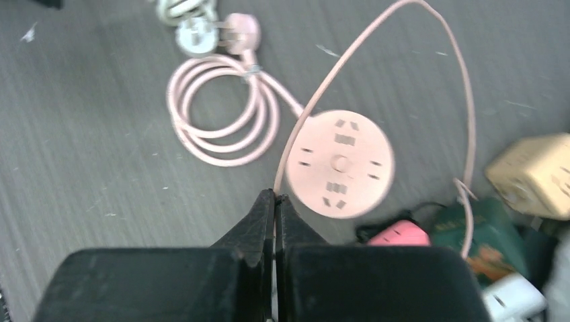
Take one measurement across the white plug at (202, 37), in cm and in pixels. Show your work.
True span ≈ 3.5 cm
Edge pixels: (176, 37), (218, 37)
Span in the image = 218 - 176 = 42 px
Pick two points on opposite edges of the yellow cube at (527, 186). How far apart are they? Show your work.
True span ≈ 7.6 cm
Edge pixels: (527, 138), (527, 213)
Span in the image = 213 - 138 = 75 px
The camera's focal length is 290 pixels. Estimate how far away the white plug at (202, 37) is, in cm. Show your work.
Depth = focal length * true span / span in the image = 290 * 3.5 / 42 = 24.2 cm
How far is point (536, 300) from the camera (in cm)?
21.3
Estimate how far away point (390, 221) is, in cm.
29.6
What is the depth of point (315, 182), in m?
0.266
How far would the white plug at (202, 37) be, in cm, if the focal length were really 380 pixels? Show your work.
Depth = focal length * true span / span in the image = 380 * 3.5 / 42 = 31.7 cm
